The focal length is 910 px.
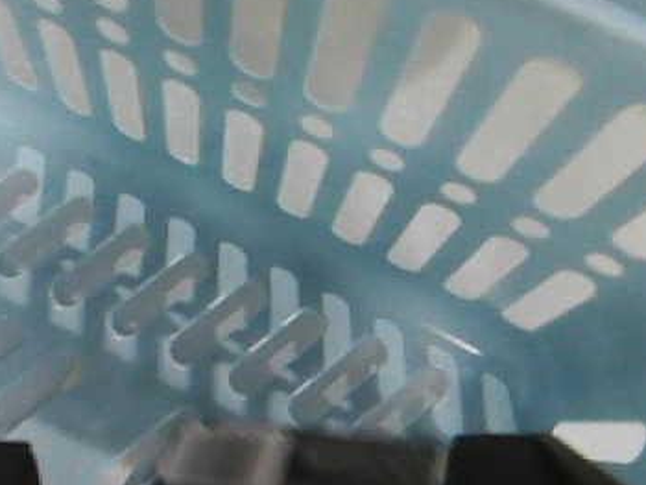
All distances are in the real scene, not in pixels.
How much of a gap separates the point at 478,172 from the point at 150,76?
91mm

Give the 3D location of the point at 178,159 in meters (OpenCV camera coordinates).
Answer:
(-0.047, -0.027, 0.290)

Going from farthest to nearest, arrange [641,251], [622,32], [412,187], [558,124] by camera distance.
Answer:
[412,187] > [641,251] > [558,124] > [622,32]

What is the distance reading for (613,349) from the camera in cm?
24.8

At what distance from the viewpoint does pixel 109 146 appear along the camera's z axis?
0.992ft

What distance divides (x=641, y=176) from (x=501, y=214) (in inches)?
1.78

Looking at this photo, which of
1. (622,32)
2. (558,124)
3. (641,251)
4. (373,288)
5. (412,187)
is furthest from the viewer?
(373,288)

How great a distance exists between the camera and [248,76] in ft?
0.726

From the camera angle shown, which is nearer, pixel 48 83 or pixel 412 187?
pixel 412 187

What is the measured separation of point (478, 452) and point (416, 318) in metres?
0.195

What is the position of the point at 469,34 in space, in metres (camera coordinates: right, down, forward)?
(0.027, -0.038, 0.173)

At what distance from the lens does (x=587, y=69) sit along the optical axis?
16.9 centimetres

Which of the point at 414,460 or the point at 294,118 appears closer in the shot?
the point at 414,460

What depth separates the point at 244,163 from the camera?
0.269 m

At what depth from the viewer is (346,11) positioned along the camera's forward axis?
0.183 m

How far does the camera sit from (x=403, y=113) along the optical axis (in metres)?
0.208

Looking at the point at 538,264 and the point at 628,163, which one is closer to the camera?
the point at 628,163

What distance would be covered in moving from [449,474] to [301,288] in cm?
19.1

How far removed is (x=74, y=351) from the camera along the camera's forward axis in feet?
0.963

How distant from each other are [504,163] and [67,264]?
0.518 feet

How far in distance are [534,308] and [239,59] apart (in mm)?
116

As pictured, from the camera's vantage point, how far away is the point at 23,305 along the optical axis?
0.295 meters

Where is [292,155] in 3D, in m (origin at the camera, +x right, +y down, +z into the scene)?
(-0.008, -0.024, 0.251)
